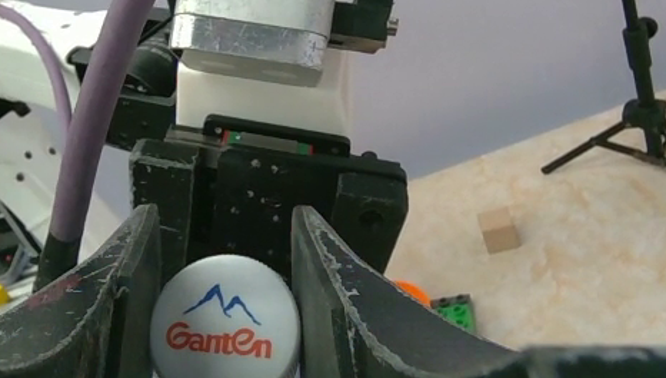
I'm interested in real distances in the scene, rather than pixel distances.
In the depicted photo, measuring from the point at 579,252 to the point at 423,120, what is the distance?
0.903 feet

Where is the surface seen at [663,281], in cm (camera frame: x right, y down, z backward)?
(27.1, 7.5, -56.1)

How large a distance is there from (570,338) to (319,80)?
1.455 feet

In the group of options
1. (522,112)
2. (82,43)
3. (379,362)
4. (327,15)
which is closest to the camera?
(379,362)

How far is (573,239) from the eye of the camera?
2.069 feet

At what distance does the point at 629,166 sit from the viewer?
68.5 cm

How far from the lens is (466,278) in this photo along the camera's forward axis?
635 millimetres

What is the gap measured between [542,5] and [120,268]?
75.5 cm

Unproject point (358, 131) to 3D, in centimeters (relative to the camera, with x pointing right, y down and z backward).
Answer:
(3.0, -7.7, -81.7)

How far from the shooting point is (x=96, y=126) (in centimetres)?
15.1

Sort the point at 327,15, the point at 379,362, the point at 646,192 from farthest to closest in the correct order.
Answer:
the point at 646,192
the point at 327,15
the point at 379,362

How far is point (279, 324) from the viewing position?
0.383ft

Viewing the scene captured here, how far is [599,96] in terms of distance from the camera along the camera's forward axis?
0.830 m

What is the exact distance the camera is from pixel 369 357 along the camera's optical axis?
2.85 inches

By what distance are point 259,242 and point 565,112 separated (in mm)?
709

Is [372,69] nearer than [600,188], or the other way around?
[600,188]

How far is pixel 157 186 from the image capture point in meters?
0.189

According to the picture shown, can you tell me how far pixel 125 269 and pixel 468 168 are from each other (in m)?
0.710

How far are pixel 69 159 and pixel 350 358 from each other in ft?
0.343

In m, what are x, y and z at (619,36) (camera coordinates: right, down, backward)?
(0.347, -0.188, -0.793)

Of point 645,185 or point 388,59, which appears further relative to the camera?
point 388,59

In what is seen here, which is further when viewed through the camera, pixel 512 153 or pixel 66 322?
pixel 512 153

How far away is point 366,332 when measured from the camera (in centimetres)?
8.1
